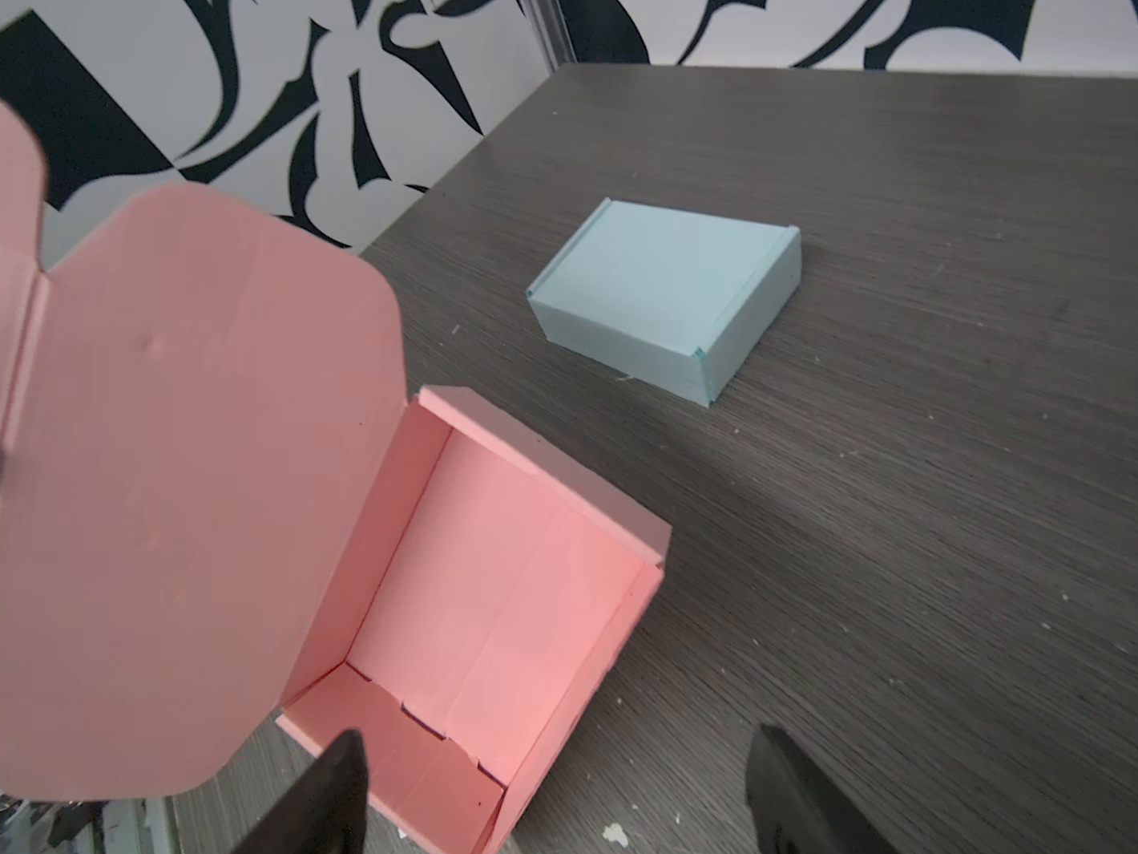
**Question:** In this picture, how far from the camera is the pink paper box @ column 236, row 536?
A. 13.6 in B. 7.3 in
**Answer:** B

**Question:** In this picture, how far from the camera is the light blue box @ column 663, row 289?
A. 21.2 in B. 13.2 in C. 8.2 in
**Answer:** B

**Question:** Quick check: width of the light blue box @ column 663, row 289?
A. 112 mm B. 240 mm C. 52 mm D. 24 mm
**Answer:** A

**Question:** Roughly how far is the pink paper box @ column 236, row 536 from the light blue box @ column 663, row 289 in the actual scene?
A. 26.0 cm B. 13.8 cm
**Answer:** A

